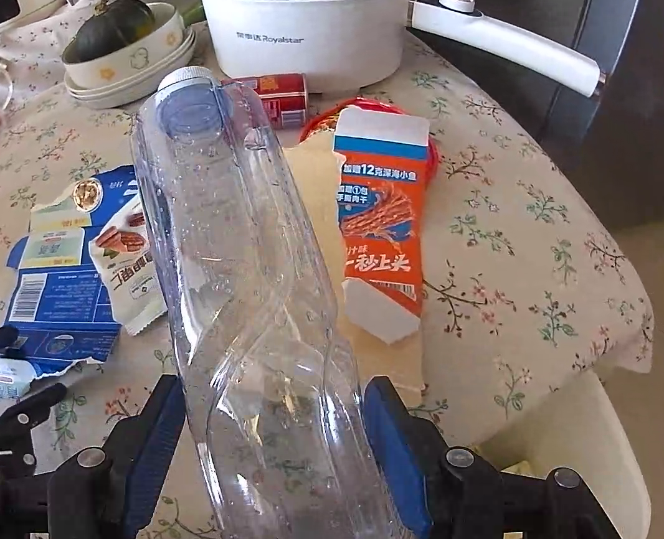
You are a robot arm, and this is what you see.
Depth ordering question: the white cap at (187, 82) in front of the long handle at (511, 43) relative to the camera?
Yes
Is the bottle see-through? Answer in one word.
Yes
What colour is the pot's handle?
White
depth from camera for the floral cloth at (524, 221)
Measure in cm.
About 29.0 cm
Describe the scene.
A gripper with dark jaws holds a clear, empty plastic bottle over a table covered with a floral cloth. Opened food packaging lies around it, including a blue carton and an orange box. Behind them are a pot with a long handle and a stack of bowls with a dark green squash on top.
